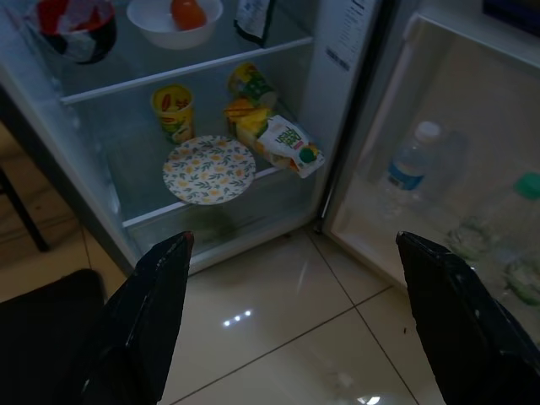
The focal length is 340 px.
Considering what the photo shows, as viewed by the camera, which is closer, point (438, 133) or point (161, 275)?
point (161, 275)

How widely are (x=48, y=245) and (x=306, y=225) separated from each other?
0.622 meters

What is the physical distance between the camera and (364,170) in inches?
20.17

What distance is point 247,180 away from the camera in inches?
21.42

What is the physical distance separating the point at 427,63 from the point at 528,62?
0.105 m

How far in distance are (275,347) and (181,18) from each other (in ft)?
1.931

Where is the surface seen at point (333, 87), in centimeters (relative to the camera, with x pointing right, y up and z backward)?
(9.7, 17.6, -50.2)

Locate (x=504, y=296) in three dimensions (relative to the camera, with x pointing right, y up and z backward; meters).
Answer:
(0.309, -0.121, -0.436)

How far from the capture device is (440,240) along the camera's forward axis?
455mm

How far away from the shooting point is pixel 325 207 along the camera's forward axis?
714 millimetres

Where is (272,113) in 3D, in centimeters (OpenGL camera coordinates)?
(0.6, 15.1, -55.8)

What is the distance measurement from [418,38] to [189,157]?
1.235 ft

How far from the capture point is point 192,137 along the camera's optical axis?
0.589 m

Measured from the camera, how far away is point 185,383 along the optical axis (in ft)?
2.067

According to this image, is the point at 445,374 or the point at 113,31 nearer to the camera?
the point at 445,374

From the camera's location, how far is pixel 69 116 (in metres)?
0.412

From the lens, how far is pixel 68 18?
402 millimetres

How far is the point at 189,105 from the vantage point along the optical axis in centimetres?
52.7

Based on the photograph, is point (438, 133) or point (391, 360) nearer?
point (438, 133)

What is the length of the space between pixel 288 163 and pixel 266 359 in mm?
384

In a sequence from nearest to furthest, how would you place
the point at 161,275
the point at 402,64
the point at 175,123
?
the point at 161,275 < the point at 402,64 < the point at 175,123

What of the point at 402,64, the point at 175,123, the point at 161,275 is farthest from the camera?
the point at 175,123
